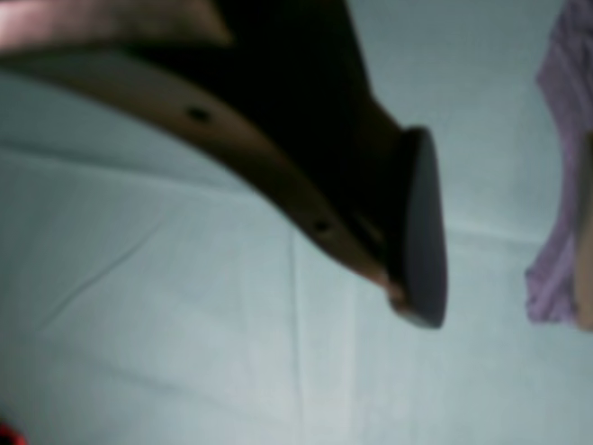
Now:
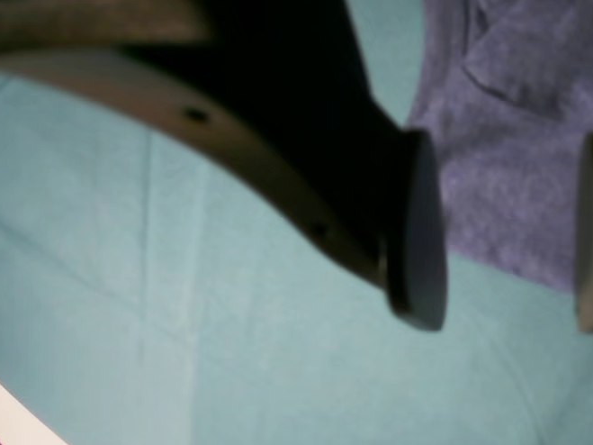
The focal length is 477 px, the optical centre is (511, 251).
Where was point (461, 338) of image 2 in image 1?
out of view
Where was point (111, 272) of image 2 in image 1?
[266, 402]
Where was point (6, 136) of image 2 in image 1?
[132, 300]
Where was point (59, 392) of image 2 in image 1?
out of view
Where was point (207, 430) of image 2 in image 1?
out of view
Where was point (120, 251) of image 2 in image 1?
[274, 382]
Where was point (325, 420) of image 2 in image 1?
out of view
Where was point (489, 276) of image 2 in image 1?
out of view
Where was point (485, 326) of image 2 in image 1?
out of view
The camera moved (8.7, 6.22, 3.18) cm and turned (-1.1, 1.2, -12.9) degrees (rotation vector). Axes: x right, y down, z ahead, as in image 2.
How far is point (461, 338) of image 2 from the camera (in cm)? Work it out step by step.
Match in image 1: out of view, so can't triangulate
Estimated depth ~ 32.5 cm
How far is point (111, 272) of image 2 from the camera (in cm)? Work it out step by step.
Match in image 1: (266, 402)
Lens distortion: too large to triangulate
Estimated depth ~ 44.9 cm
